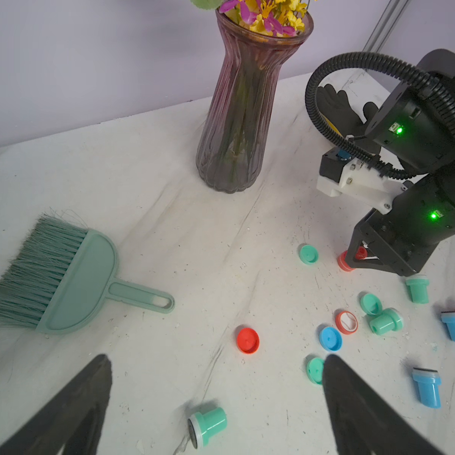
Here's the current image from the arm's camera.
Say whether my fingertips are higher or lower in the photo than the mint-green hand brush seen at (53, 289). lower
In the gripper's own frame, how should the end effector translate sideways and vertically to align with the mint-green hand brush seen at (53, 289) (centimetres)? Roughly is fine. left: 19 / down: 10
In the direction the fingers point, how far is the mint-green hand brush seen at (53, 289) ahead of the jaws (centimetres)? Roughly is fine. 16
